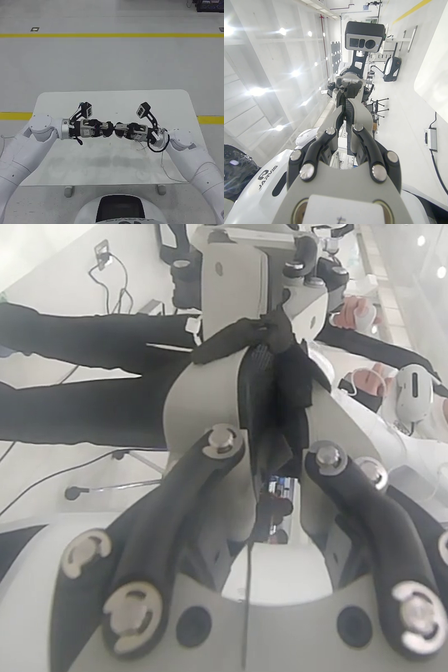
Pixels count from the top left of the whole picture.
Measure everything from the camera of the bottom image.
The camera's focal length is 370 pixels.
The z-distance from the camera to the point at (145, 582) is 73 mm.
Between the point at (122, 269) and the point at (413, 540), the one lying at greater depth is the point at (122, 269).
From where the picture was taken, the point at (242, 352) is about 125 mm away.
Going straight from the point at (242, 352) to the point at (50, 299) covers 1625 mm.
